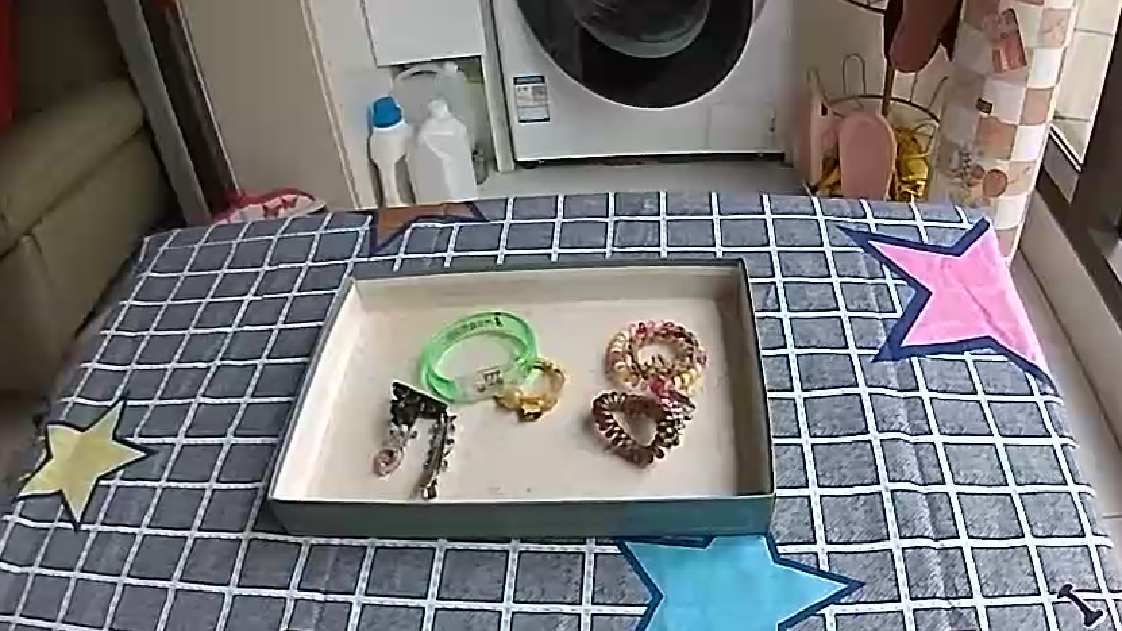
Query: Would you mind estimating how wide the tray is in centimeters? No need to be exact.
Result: 30
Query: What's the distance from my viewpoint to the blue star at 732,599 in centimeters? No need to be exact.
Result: 43
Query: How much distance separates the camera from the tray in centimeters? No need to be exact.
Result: 49
